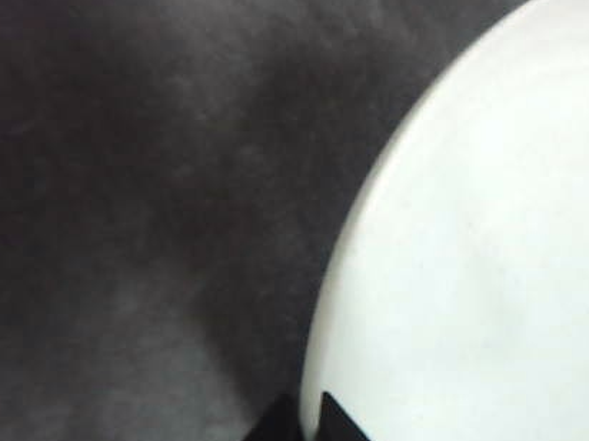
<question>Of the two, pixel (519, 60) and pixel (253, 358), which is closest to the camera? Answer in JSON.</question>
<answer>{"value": "pixel (519, 60)"}</answer>
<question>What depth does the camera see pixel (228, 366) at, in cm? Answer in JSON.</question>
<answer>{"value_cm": 19.3}</answer>
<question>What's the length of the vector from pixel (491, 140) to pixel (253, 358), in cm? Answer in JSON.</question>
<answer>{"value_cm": 9.8}</answer>
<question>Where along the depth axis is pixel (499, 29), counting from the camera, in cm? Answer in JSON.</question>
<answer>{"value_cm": 12.9}</answer>
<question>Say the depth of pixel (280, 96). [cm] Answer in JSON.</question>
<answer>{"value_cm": 21.5}</answer>
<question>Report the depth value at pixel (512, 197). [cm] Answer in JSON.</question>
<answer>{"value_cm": 14.7}</answer>
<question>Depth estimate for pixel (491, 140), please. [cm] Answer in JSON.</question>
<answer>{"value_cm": 14.1}</answer>
